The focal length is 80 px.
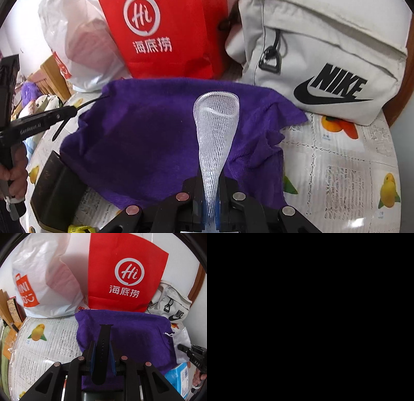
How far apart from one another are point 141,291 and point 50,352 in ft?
1.05

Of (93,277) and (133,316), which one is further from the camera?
(133,316)

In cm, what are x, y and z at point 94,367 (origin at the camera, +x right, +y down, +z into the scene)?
(-1.0, 5.8, 9.1)

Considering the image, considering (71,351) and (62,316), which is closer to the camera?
(71,351)

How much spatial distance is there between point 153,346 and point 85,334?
21.6 centimetres

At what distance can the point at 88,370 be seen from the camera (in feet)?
0.21

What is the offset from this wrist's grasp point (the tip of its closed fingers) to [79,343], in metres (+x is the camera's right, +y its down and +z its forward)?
(-0.048, 0.010, 0.032)

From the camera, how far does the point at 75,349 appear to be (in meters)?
0.19

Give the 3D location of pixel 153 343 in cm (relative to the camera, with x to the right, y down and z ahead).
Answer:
(16.9, 6.9, 21.9)

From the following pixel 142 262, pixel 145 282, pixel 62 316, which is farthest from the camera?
pixel 62 316

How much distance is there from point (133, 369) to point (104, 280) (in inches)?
8.52

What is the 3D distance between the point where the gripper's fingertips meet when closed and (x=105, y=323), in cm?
11.4

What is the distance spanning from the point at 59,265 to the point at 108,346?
196mm

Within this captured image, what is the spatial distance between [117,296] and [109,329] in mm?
140

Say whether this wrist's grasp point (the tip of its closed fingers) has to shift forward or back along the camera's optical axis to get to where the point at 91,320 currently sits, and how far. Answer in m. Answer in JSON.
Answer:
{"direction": "forward", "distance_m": 0.089}

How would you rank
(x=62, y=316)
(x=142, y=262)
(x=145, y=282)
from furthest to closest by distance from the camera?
(x=62, y=316) > (x=145, y=282) > (x=142, y=262)

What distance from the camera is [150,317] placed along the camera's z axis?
26.2 centimetres

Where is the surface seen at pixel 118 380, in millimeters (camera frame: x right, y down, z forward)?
(36, 131, 142)

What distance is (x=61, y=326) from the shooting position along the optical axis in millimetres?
221

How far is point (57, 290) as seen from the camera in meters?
0.15

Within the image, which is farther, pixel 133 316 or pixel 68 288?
pixel 133 316

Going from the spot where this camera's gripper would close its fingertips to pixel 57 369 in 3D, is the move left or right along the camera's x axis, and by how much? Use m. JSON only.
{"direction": "left", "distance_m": 0.041}

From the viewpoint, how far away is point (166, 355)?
7.42 inches

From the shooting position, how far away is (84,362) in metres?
0.07

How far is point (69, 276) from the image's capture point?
17.2 centimetres

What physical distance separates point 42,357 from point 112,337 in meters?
0.21

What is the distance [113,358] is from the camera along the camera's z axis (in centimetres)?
8.0
